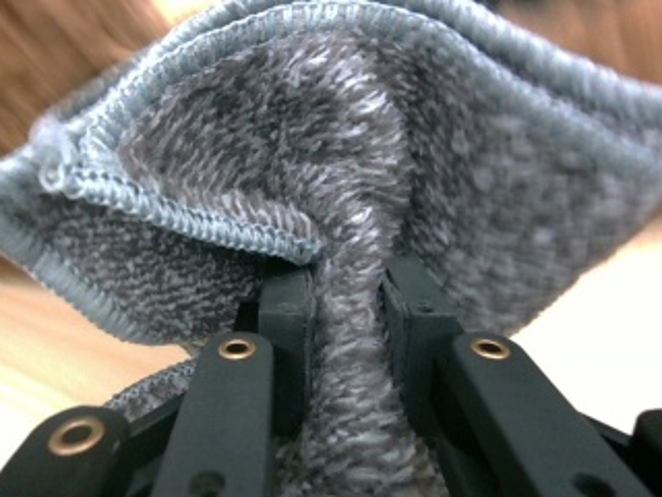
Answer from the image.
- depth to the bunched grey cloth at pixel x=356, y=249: 3.5in
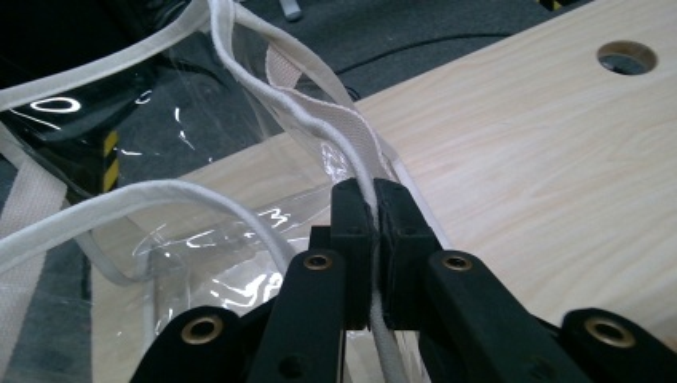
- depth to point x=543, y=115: 12.7in
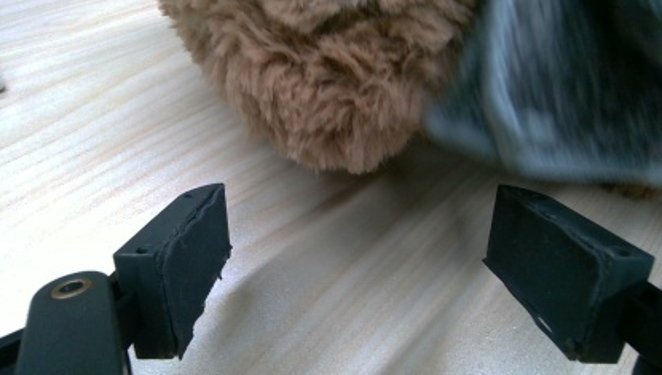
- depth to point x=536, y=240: 3.0in
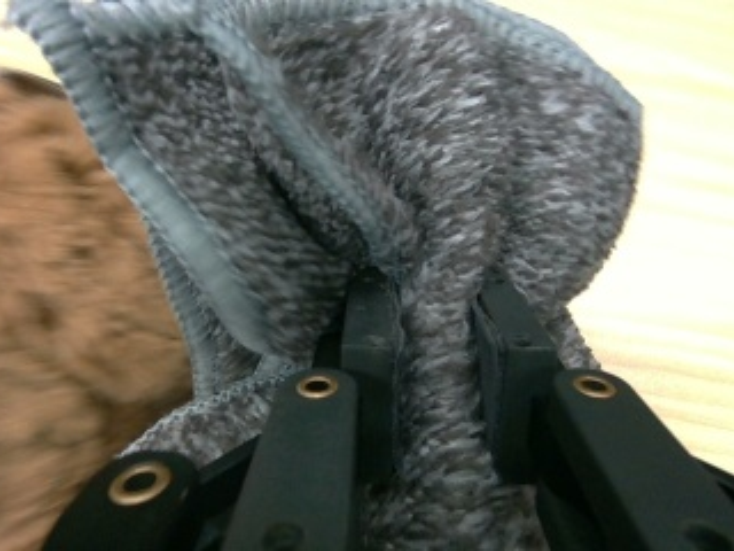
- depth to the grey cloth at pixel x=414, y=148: 3.7in
